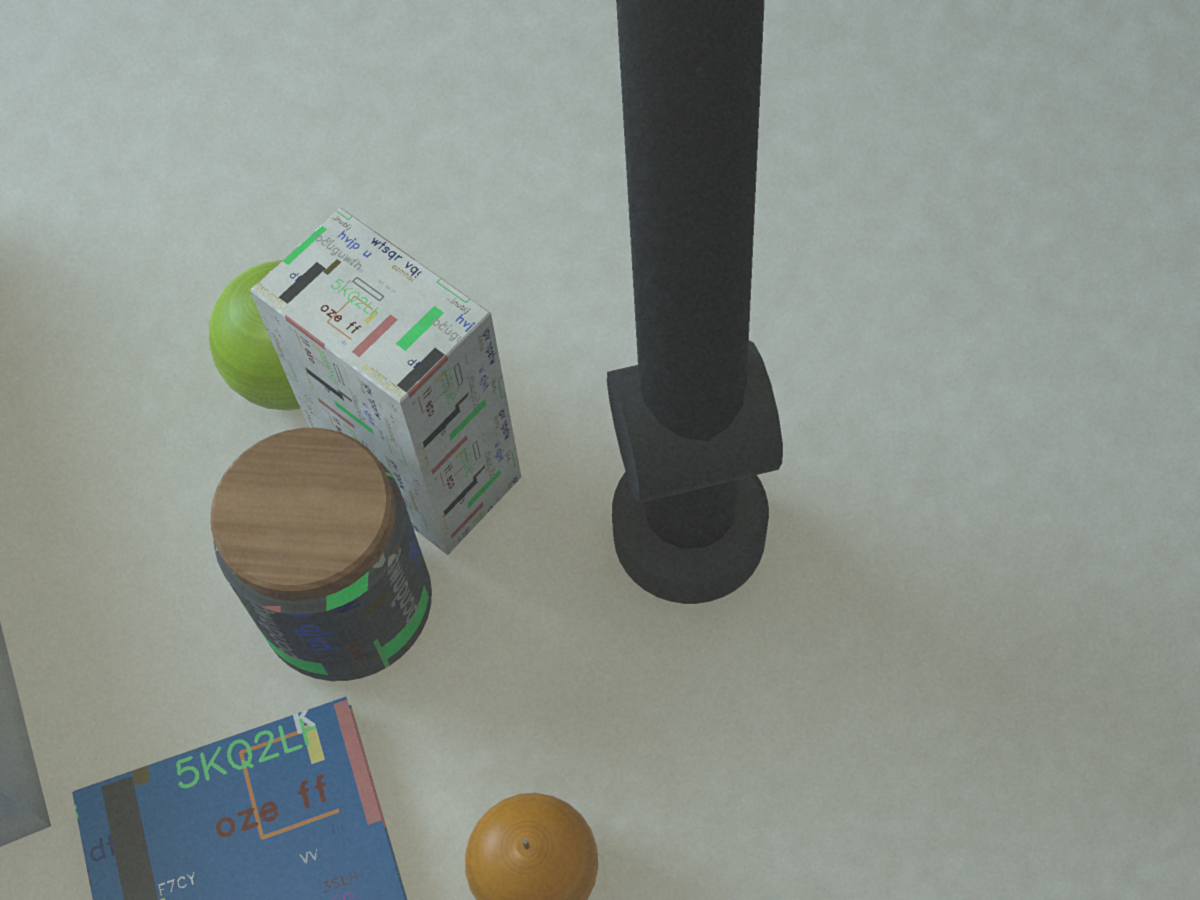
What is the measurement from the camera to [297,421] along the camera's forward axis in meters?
0.818

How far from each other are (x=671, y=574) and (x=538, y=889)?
0.540ft

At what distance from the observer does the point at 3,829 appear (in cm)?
70.1

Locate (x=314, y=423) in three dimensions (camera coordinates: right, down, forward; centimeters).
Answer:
(-14.4, -1.3, 76.4)

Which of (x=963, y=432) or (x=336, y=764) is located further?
(x=963, y=432)

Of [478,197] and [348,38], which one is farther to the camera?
[348,38]

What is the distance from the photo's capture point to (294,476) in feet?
2.209

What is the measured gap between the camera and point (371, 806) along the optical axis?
2.312ft

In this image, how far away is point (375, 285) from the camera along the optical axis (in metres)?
0.665

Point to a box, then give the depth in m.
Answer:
[395,371], 0.644 m

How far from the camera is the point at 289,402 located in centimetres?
78.5

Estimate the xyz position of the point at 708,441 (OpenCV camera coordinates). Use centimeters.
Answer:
(4.6, -0.4, 64.3)

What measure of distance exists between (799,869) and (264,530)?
28.8cm

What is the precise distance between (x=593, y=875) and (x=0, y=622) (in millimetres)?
334

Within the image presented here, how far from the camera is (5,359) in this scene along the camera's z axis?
84.4 cm

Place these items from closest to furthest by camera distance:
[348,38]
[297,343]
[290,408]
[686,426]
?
[686,426], [297,343], [290,408], [348,38]

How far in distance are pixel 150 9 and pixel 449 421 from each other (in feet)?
1.450

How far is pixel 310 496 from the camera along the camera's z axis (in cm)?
66.8
